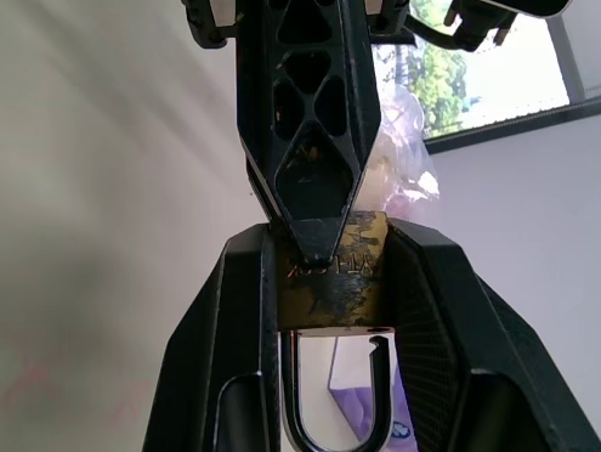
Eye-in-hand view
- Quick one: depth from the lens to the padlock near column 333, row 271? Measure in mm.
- 90mm.
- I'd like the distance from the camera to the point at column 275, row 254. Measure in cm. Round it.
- 9cm.
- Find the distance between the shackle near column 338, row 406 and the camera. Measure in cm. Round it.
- 45cm.
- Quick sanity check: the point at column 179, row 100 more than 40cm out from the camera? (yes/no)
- No.
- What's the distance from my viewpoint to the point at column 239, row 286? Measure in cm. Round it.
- 7cm.
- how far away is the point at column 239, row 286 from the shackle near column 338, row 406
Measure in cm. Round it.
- 41cm.
